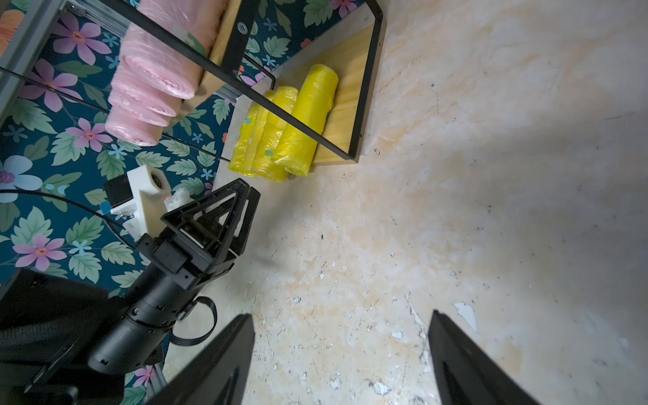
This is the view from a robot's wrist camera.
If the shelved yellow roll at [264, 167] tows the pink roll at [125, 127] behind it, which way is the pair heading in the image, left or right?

right

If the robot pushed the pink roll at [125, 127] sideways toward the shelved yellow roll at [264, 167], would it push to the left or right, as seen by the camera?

right

